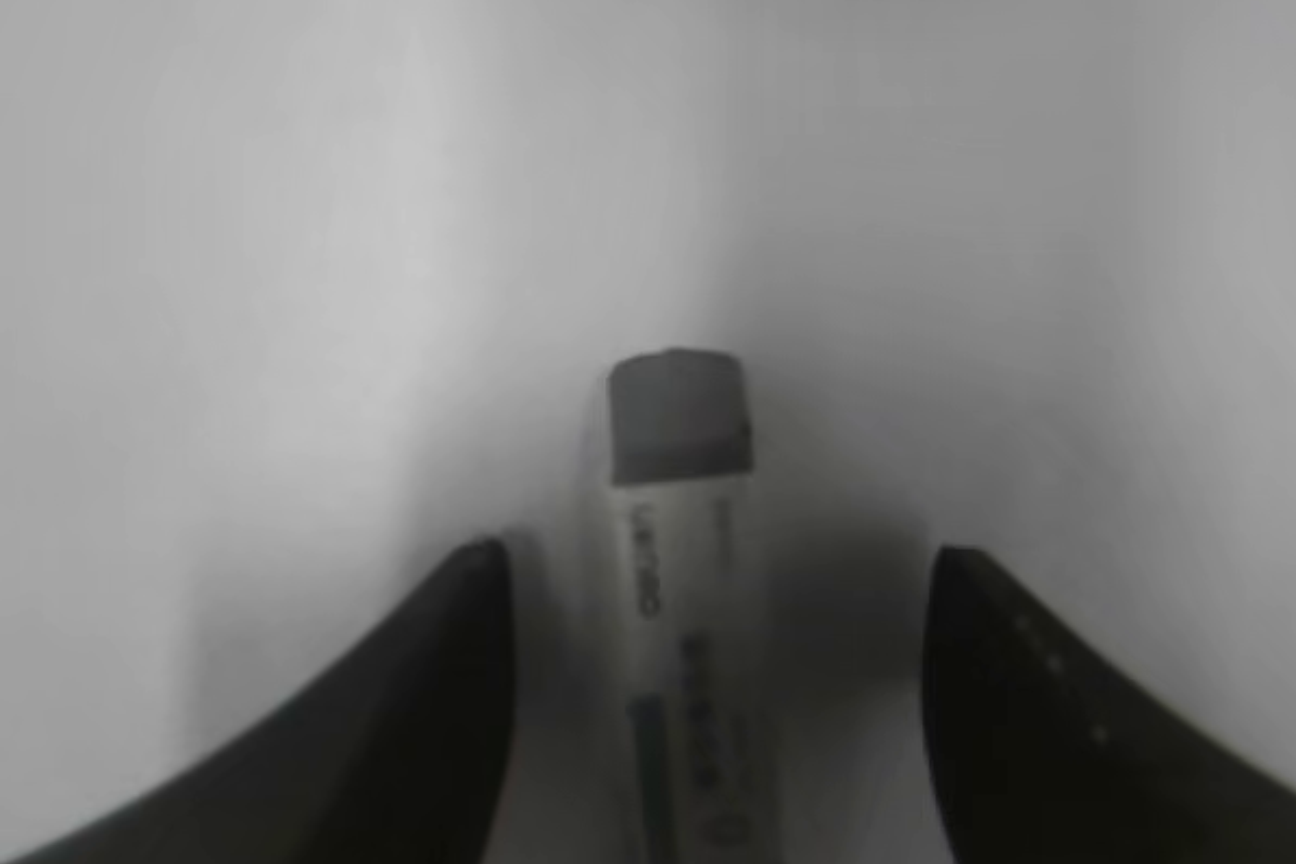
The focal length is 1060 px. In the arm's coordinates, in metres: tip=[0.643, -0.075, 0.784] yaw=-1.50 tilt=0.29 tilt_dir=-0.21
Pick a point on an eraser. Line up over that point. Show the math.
Eraser: at (693, 661)
Going straight down, the gripper lands at: (718, 657)
Error right in the picture ≈ -0.004 m
Error up in the picture ≈ 0.001 m
Picture right, in the arm's axes = (cos(yaw), sin(yaw)) = (cos(-1.50), sin(-1.50)) = (0.071, -0.997)
Picture up, in the arm's axes = (-sin(yaw), cos(yaw)) = (0.997, 0.071)
Move = error right * picture right + error up * picture up = -0.004 * (0.071, -0.997) + 0.001 * (0.997, 0.071) = (0.001, 0.004) m
Goal = tip + move = (0.643, -0.075) + (0.001, 0.004) = (0.644, -0.071) m
Distance to move = sqrt(0.001^2 + 0.004^2) = 0.004 m
Already lined up (within 0.02 m)? 0.004 < 0.02, so yes
